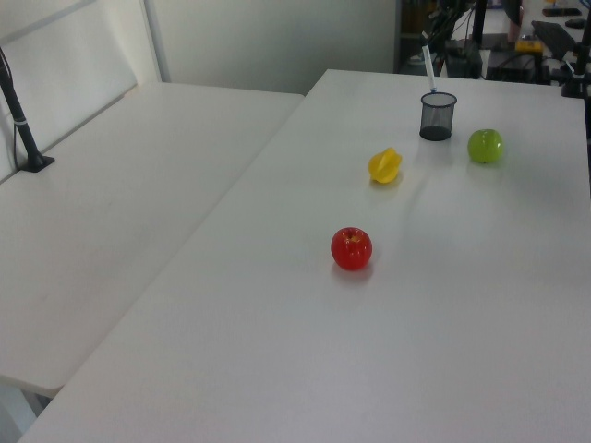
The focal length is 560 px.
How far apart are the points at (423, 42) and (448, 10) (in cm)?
10.5
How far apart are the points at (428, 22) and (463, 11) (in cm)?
7.9
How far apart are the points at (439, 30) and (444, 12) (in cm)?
8.4
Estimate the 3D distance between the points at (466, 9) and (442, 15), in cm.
5.3
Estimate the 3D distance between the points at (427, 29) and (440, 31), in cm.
5.3
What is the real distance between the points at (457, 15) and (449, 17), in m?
0.030
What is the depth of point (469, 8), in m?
1.264
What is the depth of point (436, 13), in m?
1.276
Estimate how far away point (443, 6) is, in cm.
127.0
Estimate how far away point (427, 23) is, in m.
1.298
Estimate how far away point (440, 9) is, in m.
1.277
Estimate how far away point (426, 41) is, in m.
1.361
